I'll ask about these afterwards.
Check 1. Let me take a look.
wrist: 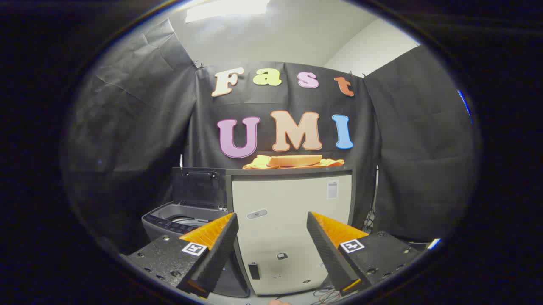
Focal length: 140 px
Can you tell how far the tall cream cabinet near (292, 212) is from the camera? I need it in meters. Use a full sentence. Along the camera's viewing axis, the tall cream cabinet near (292, 212) is 0.345 m out.
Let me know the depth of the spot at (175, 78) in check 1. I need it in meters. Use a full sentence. The distance from the camera to the spot at (175, 78) in check 1 is 0.615 m.
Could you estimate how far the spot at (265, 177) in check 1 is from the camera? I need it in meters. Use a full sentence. The camera depth at the spot at (265, 177) in check 1 is 0.345 m.
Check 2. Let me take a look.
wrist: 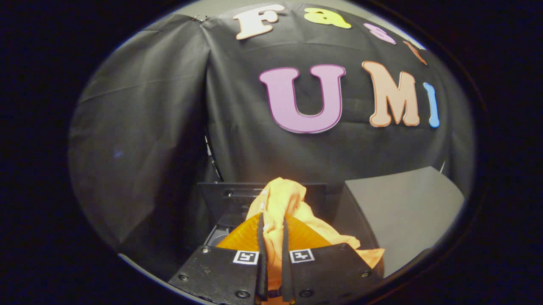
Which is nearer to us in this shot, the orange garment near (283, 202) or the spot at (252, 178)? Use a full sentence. Of the orange garment near (283, 202) and the spot at (252, 178), the camera is closer to the orange garment near (283, 202).
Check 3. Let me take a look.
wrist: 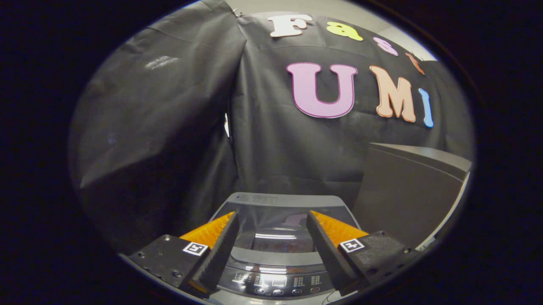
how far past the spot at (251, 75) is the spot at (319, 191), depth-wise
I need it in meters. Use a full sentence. With the spot at (251, 75) set to zero depth, the spot at (319, 191) sits at 0.133 m.
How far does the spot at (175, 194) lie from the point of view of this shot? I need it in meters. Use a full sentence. In camera coordinates, the spot at (175, 194) has a depth of 0.301 m.
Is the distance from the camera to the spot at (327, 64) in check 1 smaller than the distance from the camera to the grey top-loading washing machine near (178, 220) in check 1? Nope
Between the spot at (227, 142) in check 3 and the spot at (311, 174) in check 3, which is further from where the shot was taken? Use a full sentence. Checking the spot at (311, 174) in check 3 against the spot at (227, 142) in check 3, the farther from the camera turns out to be the spot at (311, 174) in check 3.
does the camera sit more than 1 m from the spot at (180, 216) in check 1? Nope
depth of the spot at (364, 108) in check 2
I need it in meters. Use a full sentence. In camera coordinates, the spot at (364, 108) in check 2 has a depth of 0.400 m.
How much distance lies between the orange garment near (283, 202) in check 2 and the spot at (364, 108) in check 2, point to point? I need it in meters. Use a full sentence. A string stretched from the orange garment near (283, 202) in check 2 to the spot at (364, 108) in check 2 would measure 0.488 m.
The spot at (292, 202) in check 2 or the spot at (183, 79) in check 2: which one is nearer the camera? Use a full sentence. Of the spot at (292, 202) in check 2 and the spot at (183, 79) in check 2, the shallower in depth is the spot at (292, 202) in check 2.
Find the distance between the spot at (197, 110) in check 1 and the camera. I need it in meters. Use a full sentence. The camera is separated from the spot at (197, 110) in check 1 by 0.857 m.
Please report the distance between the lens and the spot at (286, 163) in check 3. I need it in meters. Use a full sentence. Seen from the camera, the spot at (286, 163) in check 3 lies at a depth of 0.629 m.
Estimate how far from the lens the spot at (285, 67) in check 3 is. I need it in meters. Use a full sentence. The spot at (285, 67) in check 3 appears at a camera distance of 0.500 m.
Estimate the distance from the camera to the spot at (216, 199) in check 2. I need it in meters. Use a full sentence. Seen from the camera, the spot at (216, 199) in check 2 lies at a depth of 0.358 m.
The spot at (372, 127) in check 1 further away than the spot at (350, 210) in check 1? Yep
